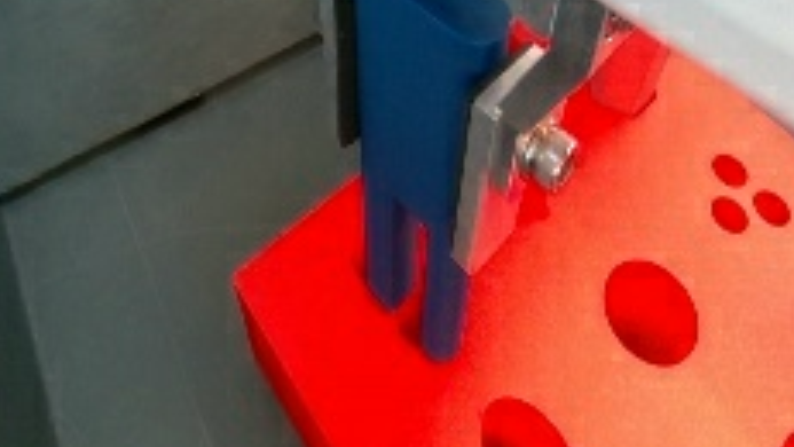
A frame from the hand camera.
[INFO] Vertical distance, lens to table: 9 inches
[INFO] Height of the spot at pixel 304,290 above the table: 2 inches
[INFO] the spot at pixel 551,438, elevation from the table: 2 inches
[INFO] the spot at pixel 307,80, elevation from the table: 0 inches
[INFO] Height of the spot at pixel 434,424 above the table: 2 inches
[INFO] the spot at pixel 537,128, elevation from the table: 6 inches
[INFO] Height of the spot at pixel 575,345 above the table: 2 inches
